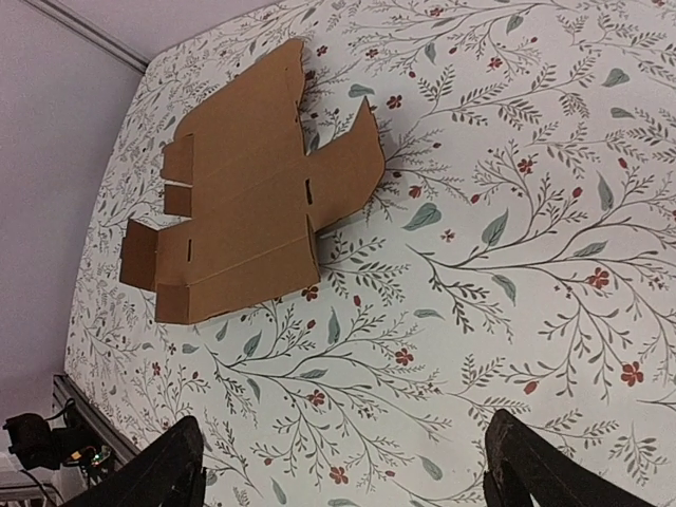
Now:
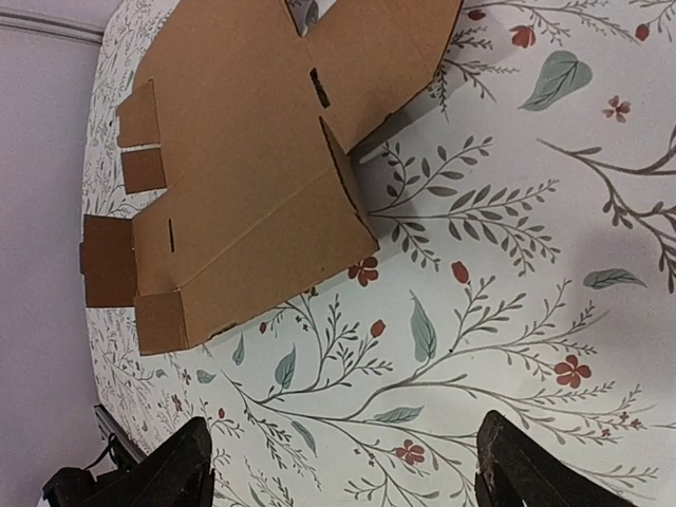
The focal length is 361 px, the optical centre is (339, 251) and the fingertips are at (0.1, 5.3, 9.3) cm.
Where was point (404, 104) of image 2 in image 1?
[348, 214]
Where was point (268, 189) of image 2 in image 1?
[266, 239]
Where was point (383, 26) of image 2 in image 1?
[349, 170]
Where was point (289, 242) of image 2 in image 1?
[273, 271]
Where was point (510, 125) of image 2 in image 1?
[395, 235]
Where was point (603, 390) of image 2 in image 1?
[419, 369]
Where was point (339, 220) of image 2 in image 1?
[303, 265]
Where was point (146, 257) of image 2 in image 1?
[166, 259]
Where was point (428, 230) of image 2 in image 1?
[346, 278]
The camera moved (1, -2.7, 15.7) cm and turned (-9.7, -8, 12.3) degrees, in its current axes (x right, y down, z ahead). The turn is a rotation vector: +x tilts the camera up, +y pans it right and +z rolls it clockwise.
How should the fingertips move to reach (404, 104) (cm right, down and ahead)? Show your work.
Same point in image 1: (348, 214)
Lens distortion: too large to triangulate
Estimated depth ≈ 14.0 cm
Right of the camera ≈ 2.7 cm
Down from the camera ≈ -6.1 cm
From the fingertips = (right, down, depth) - fingertips = (2.7, -6.1, 14.0) - (0.1, 5.3, 9.3) = (2.6, -11.4, 4.7) cm
Between the fingers? no
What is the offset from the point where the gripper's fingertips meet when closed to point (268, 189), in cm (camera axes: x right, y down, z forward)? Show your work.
Same point in image 1: (266, 239)
Lens distortion: small
With the camera's turn undone = (266, 239) rotated by (9.7, 8, -12.3) degrees = (309, 189)
Disparity in x = 309 - 268 = 41 px
Pixels from centre = 309 - 339 = -30 px
Depth = (focal length * move right - pixels from centre * move ahead) / disparity = (361 * 1 - (-30) * 15.7) / 41 = (361 - (-471)) / 41 = 832 / 41 = 20.3 cm
Right of the camera ≈ -4.1 cm
Down from the camera ≈ -3.6 cm
From the fingertips = (right, down, depth) - fingertips = (-4.1, -3.6, 20.3) - (0.1, 5.3, 9.3) = (-4.2, -8.9, 11.0) cm
Between the fingers? no
